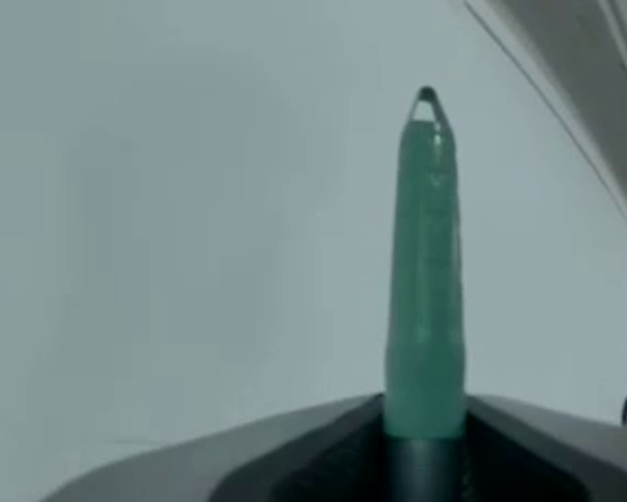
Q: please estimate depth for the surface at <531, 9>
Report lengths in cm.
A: roughly 123.7 centimetres
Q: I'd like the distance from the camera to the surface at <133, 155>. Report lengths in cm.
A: roughly 28.8 centimetres
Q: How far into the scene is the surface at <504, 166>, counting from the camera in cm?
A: roughly 64.7 centimetres
